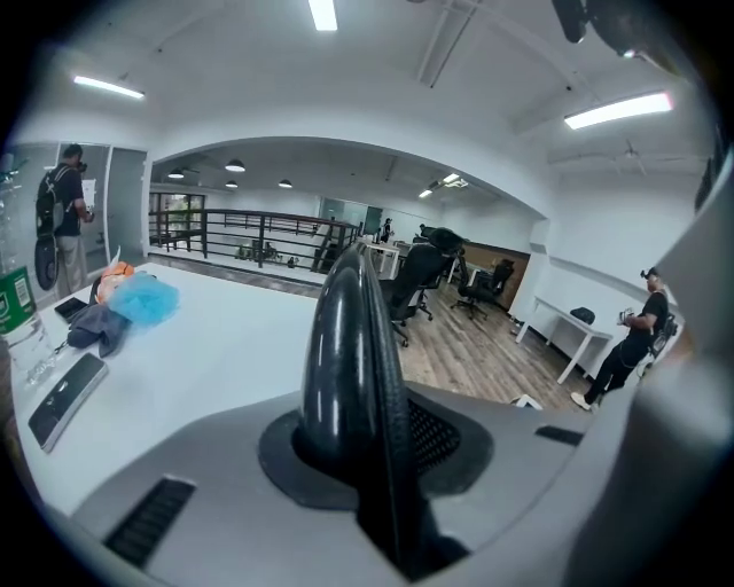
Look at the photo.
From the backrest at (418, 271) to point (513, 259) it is 148.7 inches.
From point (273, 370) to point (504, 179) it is 141.4 inches.
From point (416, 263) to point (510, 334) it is 103.0 inches.
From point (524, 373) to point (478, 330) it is 36.8 inches.
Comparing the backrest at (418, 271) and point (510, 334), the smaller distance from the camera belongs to the backrest at (418, 271).
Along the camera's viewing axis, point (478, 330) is 93.0 inches out.
